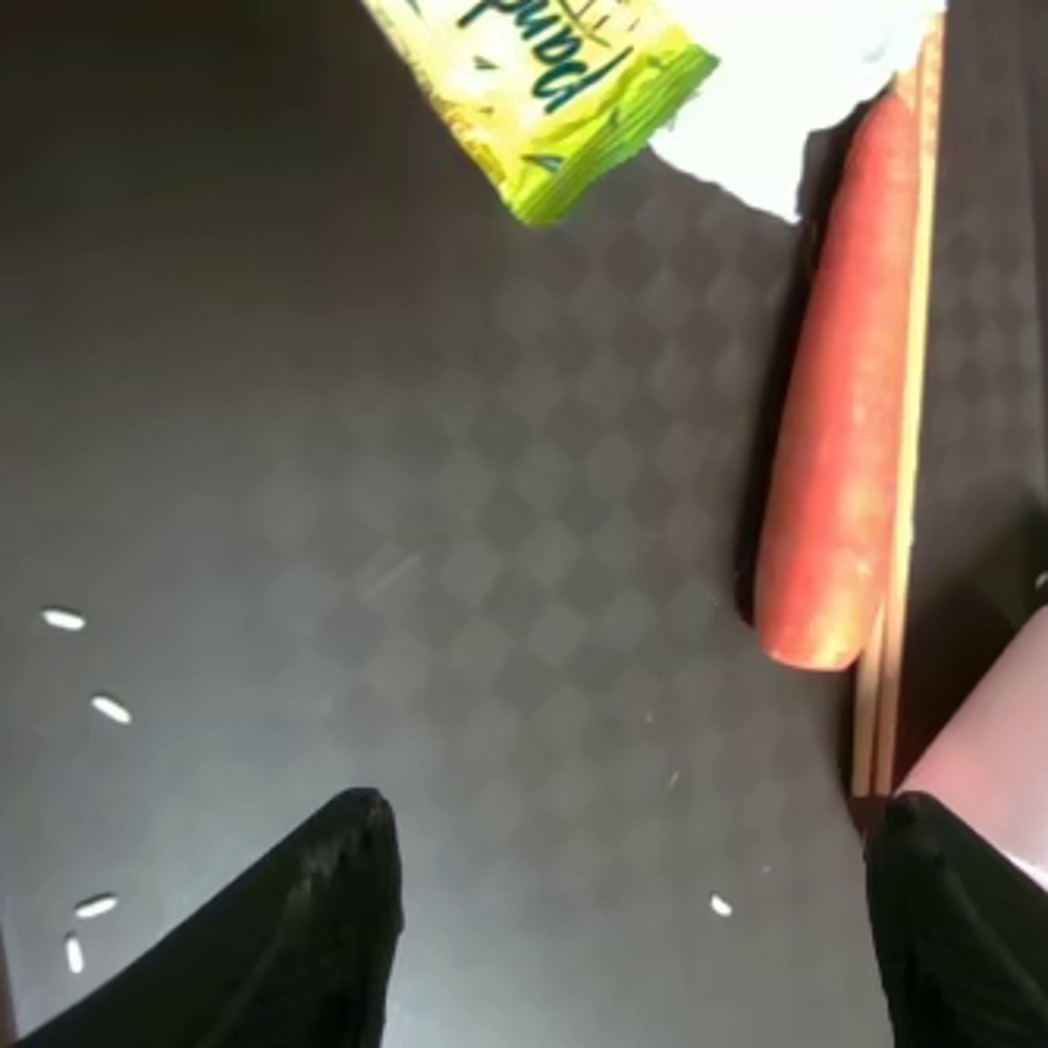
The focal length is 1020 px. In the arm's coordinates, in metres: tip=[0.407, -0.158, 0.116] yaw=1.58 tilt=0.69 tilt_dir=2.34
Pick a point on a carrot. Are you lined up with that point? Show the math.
Carrot: at (833, 500)
Spot straight below the gripper: (320, 653)
Gap right in the image ≈ 0.107 m
Gap up in the image ≈ 0.030 m
Image right, in the arm's axes = (cos(yaw), sin(yaw)) = (cos(1.58), sin(1.58)) = (-0.009, 1.000)
Image up, in the arm's axes = (-sin(yaw), cos(yaw)) = (-1.000, -0.009)
Move = gap right × image right + gap up × image up = 0.107 × (-0.009, 1.000) + 0.030 × (-1.000, -0.009) = (-0.031, 0.107) m
Goal = tip + move = (0.407, -0.158) + (-0.031, 0.107) = (0.376, -0.051) m
Length of the move = √((-0.031)² + 0.107²) = 0.111 m
Lined up (within 0.02 m)? 0.111 ≥ 0.02, so no
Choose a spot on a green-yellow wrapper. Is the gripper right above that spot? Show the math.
Green-yellow wrapper: at (553, 61)
Spot straight below the gripper: (320, 653)
Gap right in the image ≈ 0.043 m
Gap up in the image ≈ 0.121 m
Image right, in the arm's axes = (cos(yaw), sin(yaw)) = (cos(1.58), sin(1.58)) = (-0.009, 1.000)
Image up, in the arm's axes = (-sin(yaw), cos(yaw)) = (-1.000, -0.009)
Move = gap right × image right + gap up × image up = 0.043 × (-0.009, 1.000) + 0.121 × (-1.000, -0.009) = (-0.121, 0.042) m
Goal = tip + move = (0.407, -0.158) + (-0.121, 0.042) = (0.286, -0.116) m
Length of the move = √((-0.121)² + 0.042²) = 0.128 m
Lined up (within 0.02 m)? 0.128 ≥ 0.02, so no
